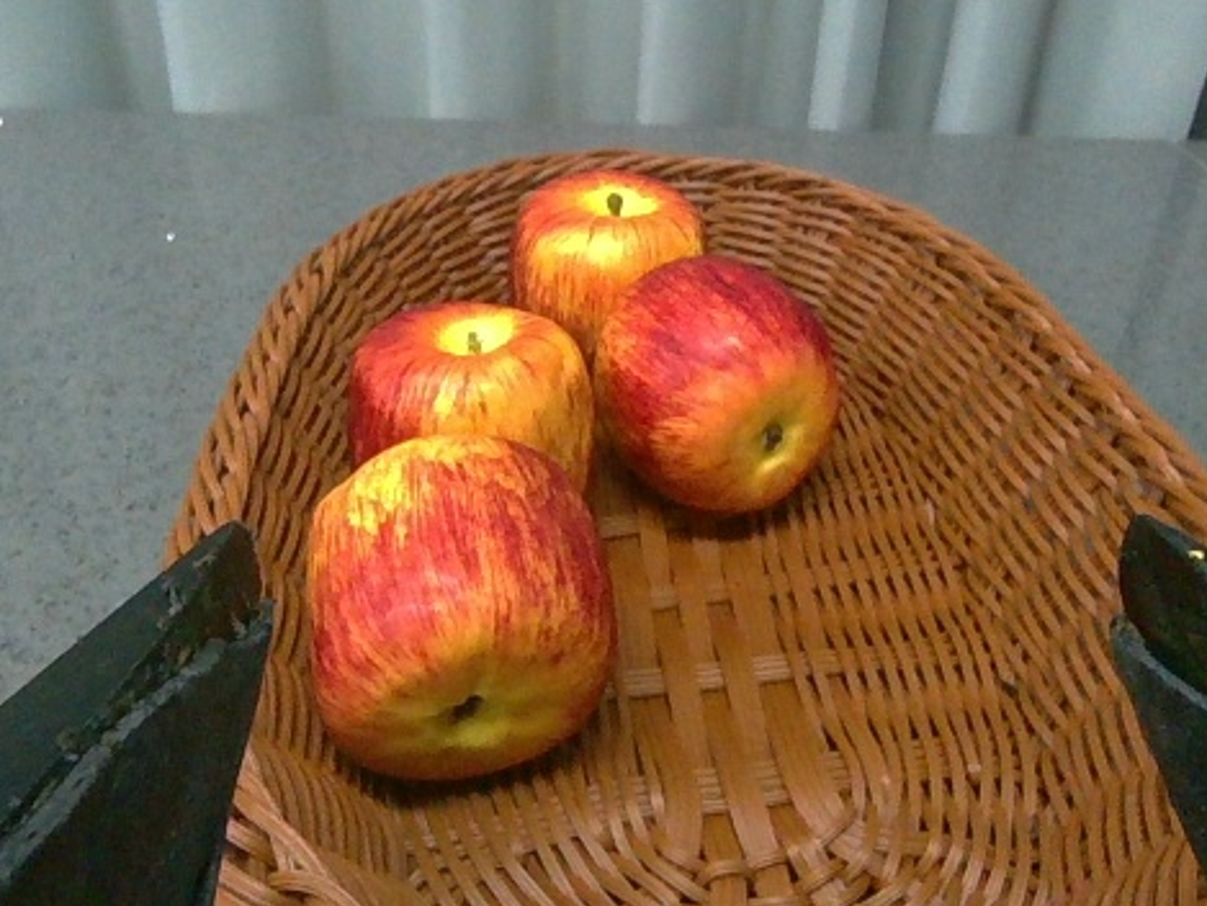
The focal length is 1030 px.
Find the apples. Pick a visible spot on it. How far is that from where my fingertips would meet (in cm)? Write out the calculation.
Where the fingertips would meet: at (667, 535), depth ≈ 10.2 cm
Apples: at (456, 600), depth ≈ 19.7 cm
Ahead = object depth − fingertip depth = 19.7 − 10.2 = 9.5 cm
Right of the fingertips ≈ -3.2 cm
Down from the fingertips ≈ 3.3 cm
Total distance = √(ahead² + right² + down²) = √(9.5² + (-3.2)² + 3.3²) = 10.6 cm
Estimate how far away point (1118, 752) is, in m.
0.087
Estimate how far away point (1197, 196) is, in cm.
56.7
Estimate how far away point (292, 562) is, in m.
0.250
